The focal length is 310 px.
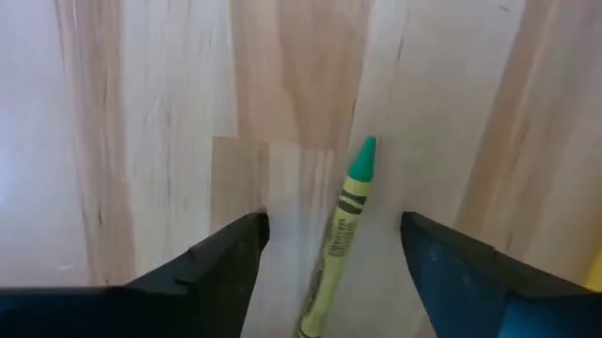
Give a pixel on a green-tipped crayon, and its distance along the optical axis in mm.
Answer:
(340,234), 99 mm

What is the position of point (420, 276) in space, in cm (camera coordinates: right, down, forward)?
(3.5, 3.1, 9.1)

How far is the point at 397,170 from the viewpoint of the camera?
97mm

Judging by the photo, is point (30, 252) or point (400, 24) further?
point (30, 252)

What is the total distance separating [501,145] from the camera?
0.309ft

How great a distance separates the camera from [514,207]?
102 millimetres

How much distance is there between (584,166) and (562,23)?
0.046 m

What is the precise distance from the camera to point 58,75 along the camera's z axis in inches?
3.34

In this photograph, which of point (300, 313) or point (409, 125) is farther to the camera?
point (300, 313)

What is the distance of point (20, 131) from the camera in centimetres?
9.0

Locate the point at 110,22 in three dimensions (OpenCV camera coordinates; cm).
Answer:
(-5.1, -4.0, 8.0)

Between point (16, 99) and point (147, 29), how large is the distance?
0.045 metres

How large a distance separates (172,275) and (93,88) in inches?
2.41

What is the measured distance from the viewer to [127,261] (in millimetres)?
108

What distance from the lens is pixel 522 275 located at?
6.3 cm

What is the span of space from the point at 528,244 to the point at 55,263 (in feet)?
0.557

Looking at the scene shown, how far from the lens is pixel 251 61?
0.084 meters
